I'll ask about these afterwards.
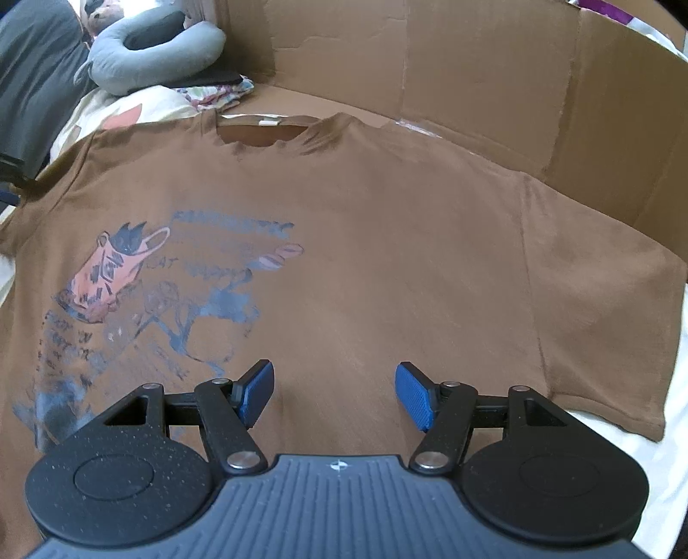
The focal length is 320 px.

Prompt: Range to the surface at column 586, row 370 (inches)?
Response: 5.9 in.

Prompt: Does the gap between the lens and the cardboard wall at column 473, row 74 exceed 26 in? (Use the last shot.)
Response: No.

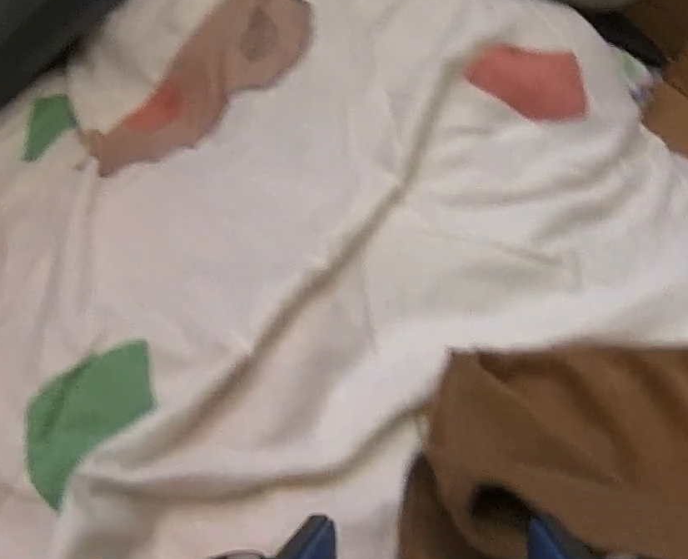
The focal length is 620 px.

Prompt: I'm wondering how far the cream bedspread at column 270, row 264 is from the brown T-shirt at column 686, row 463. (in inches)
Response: 7.2 in.

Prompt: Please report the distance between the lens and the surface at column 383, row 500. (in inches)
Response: 7.8 in.

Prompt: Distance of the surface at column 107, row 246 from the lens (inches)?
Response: 9.2 in.

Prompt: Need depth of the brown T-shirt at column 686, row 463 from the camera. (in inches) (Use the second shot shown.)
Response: 8.2 in.

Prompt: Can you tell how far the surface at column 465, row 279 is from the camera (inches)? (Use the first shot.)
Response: 7.8 in.

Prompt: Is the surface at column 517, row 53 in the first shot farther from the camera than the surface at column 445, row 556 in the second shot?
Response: Yes.

